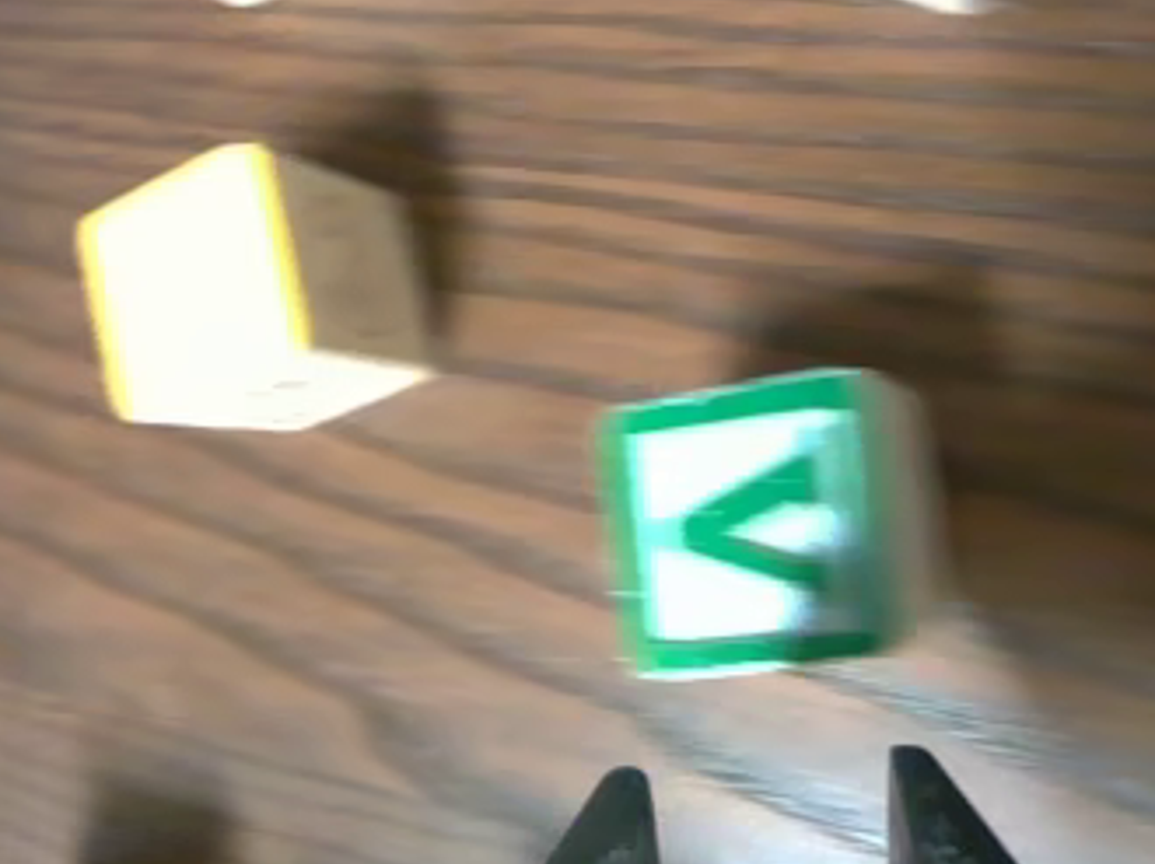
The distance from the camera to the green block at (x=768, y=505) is 11.8 cm.
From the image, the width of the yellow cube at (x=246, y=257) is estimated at 4.2 cm.
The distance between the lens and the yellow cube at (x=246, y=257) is 14.3 cm.
